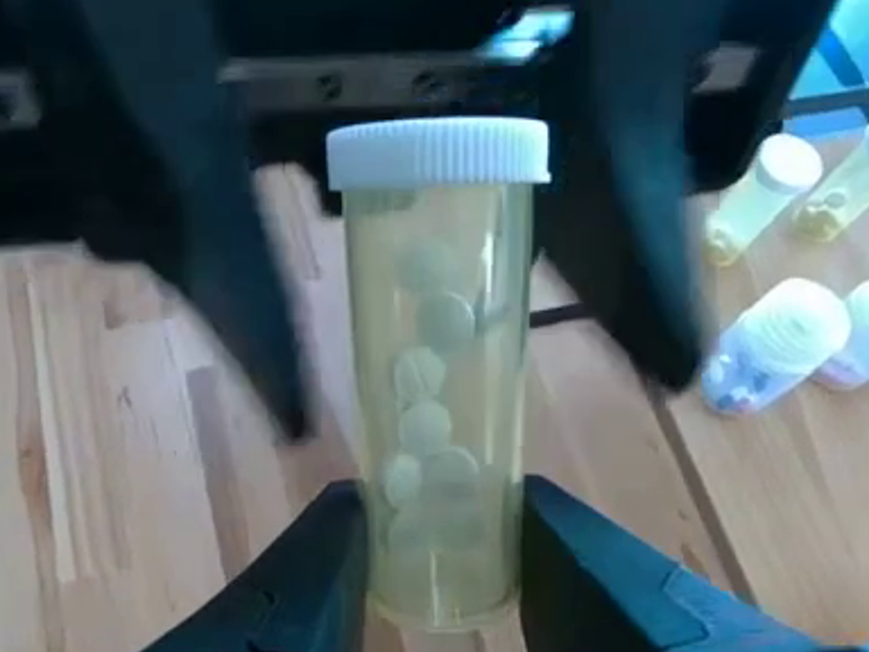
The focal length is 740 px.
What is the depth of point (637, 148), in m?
0.100
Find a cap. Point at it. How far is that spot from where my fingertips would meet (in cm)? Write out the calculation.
Where the fingertips would meet: at (443, 507), depth ≈ 10.9 cm
Cap: at (399, 155), depth ≈ 8.7 cm
Ahead = object depth - fingertip depth = 8.7 - 10.9 = -2.2 cm
Right of the fingertips ≈ -0.7 cm
Down from the fingertips ≈ -4.5 cm
Distance = √(ahead² + right² + down²) = √((-2.2)² + (-0.7)² + (-4.5)²) = 5.1 cm
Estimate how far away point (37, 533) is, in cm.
40.9
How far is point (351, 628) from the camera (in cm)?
8.2
